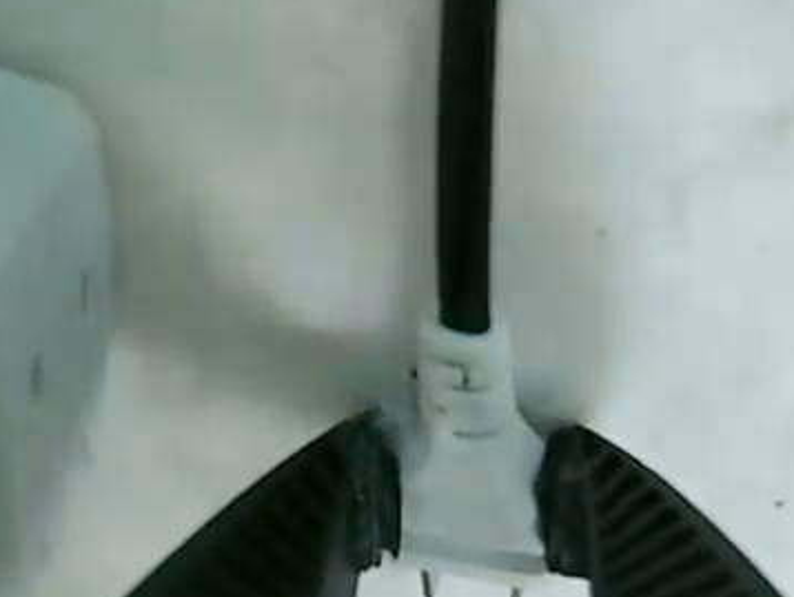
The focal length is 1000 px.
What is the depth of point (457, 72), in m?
0.083
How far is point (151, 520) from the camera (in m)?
0.149
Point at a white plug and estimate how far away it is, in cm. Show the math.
Pixel: (471, 515)
Opposite edges: (396, 454), (542, 451)
Size in pixels = √((542 − 396)² + (454 − 451)²) = 146 px
True size ≈ 1.8 cm
Depth = focal length × true size ÷ size in pixels = 1000 × 1.8 ÷ 146 = 12.3 cm
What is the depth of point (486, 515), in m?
0.125
